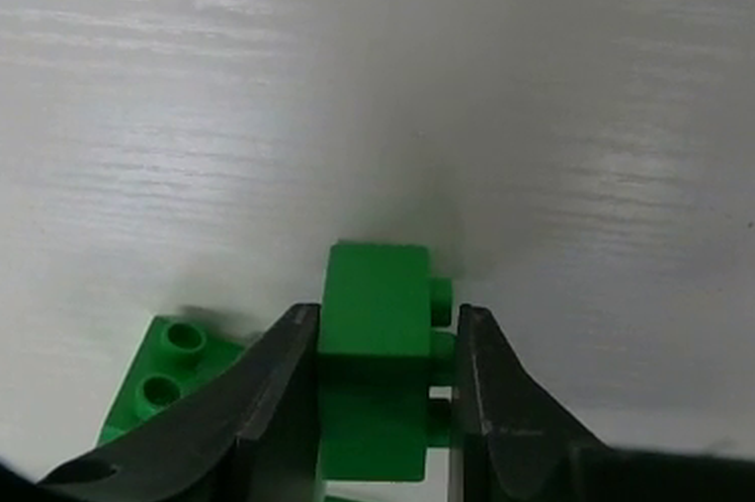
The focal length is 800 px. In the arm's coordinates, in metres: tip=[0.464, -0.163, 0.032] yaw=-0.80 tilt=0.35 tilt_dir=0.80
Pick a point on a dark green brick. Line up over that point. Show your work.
Dark green brick: at (375, 286)
Going straight down, the gripper lands at: (370, 324)
Error right in the image ≈ 0.001 m
Error up in the image ≈ 0.010 m
Image right, in the arm's axes = (cos(yaw), sin(yaw)) = (cos(-0.80), sin(-0.80)) = (0.697, -0.717)
Image up, in the arm's axes = (-sin(yaw), cos(yaw)) = (0.717, 0.697)
Move = error right × image right + error up × image up = 0.001 × (0.697, -0.717) + 0.010 × (0.717, 0.697) = (0.008, 0.006) m
Target = tip + move = (0.464, -0.163) + (0.008, 0.006) = (0.472, -0.157) m
Length of the move = √(0.008² + 0.006²) = 0.010 m
Already lined up (within 0.02 m)? 0.010 < 0.02, so yes
